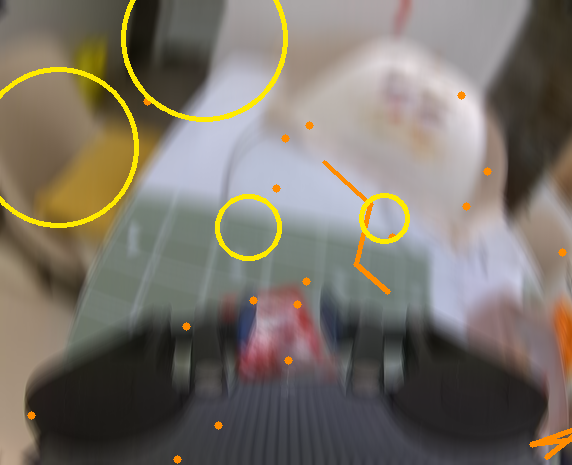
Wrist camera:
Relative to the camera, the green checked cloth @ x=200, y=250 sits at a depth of 23 centimetres.
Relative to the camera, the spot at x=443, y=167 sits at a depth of 38 centimetres.
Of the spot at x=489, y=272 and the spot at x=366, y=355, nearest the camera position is the spot at x=366, y=355.
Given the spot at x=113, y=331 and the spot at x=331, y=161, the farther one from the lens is the spot at x=331, y=161.
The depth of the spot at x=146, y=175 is 27 centimetres.
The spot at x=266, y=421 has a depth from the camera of 5 centimetres.
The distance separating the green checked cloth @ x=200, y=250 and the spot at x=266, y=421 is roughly 20 centimetres.
